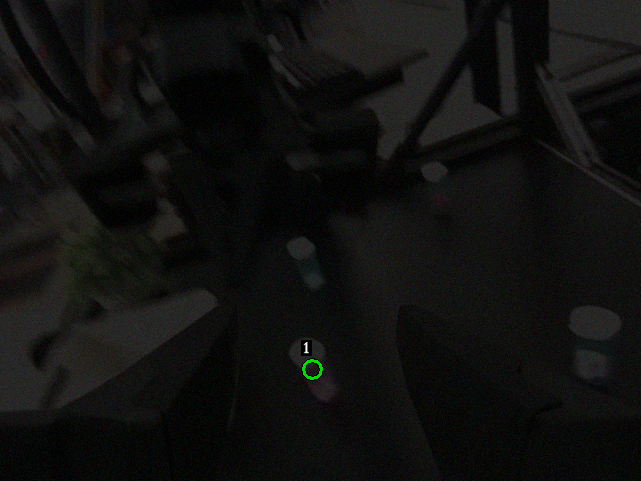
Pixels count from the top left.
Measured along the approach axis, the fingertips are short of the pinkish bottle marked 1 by 22.4 centimetres.
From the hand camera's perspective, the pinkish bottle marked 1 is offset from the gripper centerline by 17.6 centimetres down.
